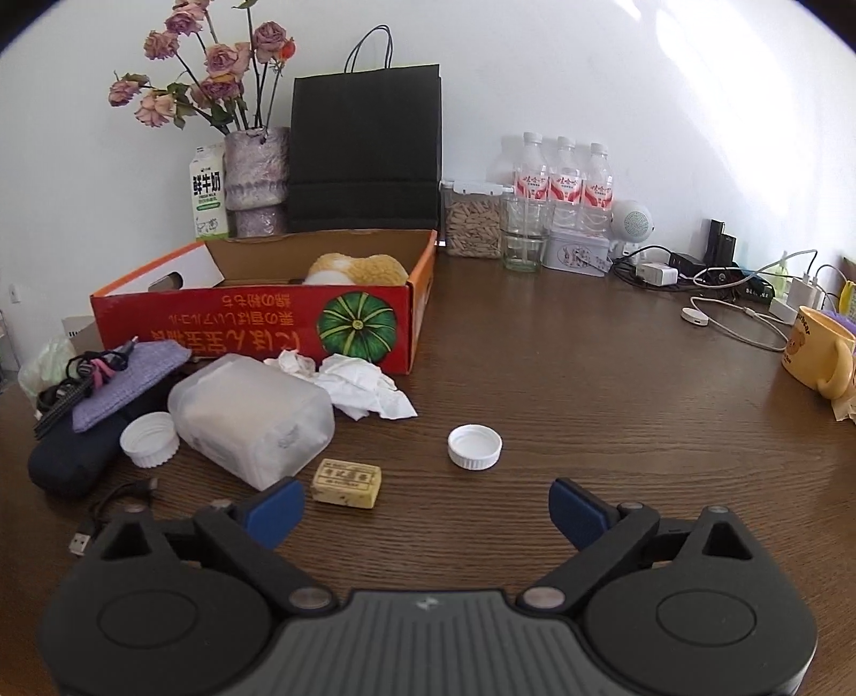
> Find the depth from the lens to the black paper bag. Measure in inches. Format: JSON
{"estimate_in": 21.2}
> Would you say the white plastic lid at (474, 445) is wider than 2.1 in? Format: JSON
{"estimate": false}
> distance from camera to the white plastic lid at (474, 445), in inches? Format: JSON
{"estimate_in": 8.7}
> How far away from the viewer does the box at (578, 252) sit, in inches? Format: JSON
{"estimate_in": 22.6}
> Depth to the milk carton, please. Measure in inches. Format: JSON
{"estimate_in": 22.9}
